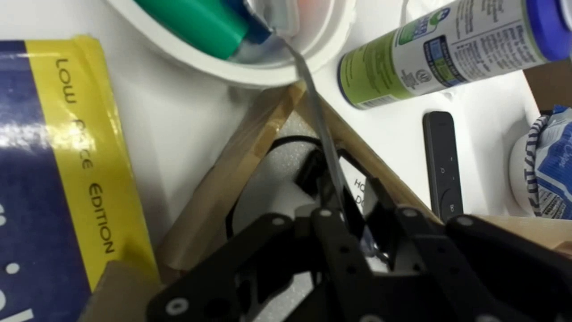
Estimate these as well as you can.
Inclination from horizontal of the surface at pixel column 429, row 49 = 90 degrees
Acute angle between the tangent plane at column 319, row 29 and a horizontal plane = 58 degrees
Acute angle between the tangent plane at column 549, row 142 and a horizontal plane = 59 degrees
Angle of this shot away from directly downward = 34 degrees
